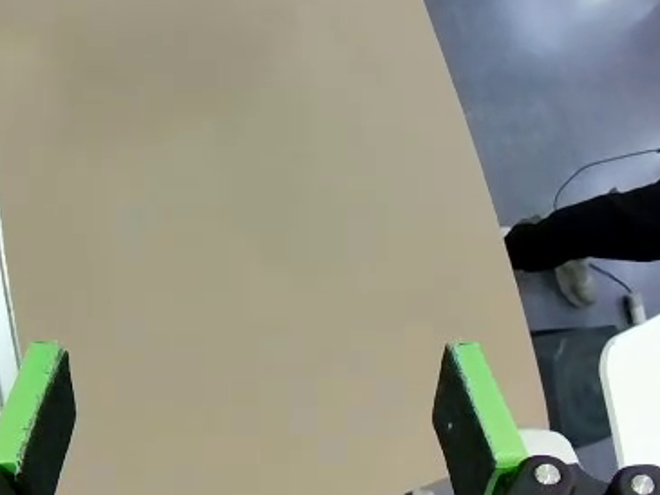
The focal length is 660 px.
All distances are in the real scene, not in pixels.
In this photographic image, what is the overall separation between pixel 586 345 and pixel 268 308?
3.405 feet

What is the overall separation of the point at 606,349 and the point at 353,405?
424 millimetres

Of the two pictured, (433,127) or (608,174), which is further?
(608,174)

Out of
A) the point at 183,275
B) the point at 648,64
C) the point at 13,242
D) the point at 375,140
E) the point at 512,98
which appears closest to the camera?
the point at 13,242

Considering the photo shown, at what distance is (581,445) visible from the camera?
1.404 m

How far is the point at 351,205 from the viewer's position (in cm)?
76.7

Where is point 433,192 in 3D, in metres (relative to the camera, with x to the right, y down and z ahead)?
(0.131, -0.068, 0.818)

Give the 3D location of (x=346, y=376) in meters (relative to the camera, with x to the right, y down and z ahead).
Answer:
(0.020, 0.143, 0.716)

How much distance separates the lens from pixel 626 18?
2.546 metres

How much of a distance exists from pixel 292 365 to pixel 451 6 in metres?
1.800

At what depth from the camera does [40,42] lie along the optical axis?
0.665 m

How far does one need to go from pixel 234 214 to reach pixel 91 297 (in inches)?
7.10

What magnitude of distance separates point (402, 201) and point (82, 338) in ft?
1.338

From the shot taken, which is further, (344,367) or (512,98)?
(512,98)

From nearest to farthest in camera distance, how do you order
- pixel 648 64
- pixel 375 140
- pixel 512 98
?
1. pixel 375 140
2. pixel 512 98
3. pixel 648 64

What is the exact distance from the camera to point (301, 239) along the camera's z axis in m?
0.733

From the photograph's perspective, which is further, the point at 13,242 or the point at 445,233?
the point at 445,233

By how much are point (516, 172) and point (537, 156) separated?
125 millimetres

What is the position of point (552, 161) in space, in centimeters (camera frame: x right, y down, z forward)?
(76.5, -27.8, 213.7)

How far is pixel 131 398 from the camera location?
2.038 feet

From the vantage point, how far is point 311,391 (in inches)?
27.42

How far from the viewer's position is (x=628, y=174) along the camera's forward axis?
7.481 ft

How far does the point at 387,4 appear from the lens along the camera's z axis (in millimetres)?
866
